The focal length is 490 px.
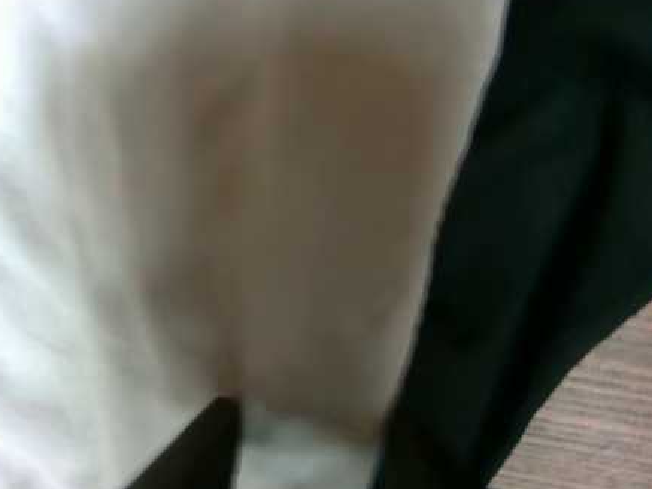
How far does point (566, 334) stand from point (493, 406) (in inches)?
1.05

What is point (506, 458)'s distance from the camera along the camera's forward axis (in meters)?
0.132

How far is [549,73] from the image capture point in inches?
3.87

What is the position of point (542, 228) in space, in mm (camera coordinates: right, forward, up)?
(49, 111, 4)

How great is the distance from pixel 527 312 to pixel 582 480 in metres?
0.059

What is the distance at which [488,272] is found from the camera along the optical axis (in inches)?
4.60

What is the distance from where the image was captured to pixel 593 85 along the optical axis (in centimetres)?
9.8

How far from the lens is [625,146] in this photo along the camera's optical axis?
0.101m

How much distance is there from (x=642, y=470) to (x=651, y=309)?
0.048m

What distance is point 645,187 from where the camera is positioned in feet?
0.339

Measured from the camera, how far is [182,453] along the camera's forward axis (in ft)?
0.225

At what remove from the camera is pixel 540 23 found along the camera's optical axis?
95mm

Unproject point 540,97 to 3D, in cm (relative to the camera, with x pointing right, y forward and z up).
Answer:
(4.4, 10.1, 3.0)

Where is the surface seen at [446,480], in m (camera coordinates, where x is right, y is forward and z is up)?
(0.016, 0.063, -0.031)

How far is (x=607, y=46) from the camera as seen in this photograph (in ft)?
0.306
